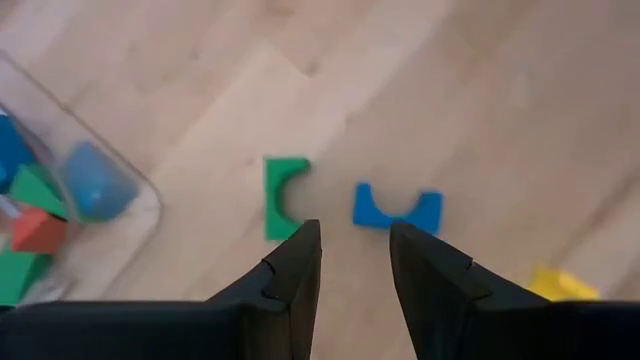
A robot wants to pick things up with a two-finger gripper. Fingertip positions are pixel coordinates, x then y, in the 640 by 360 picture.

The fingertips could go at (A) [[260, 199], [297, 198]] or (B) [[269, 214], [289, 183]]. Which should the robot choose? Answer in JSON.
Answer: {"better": "A", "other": "too_narrow"}

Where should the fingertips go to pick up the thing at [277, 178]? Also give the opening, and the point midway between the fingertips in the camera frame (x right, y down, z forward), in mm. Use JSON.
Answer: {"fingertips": [[258, 196], [299, 198]], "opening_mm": 33, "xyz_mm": [-34, 10, 253]}

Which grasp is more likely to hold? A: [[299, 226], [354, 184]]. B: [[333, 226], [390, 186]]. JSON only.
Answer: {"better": "B", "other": "finger_hits_object"}

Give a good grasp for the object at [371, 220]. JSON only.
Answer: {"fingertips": [[337, 204], [393, 204]]}

